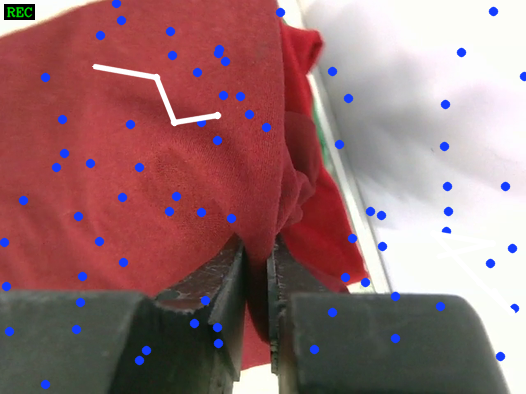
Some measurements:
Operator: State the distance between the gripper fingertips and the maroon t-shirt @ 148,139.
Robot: 2.6 inches
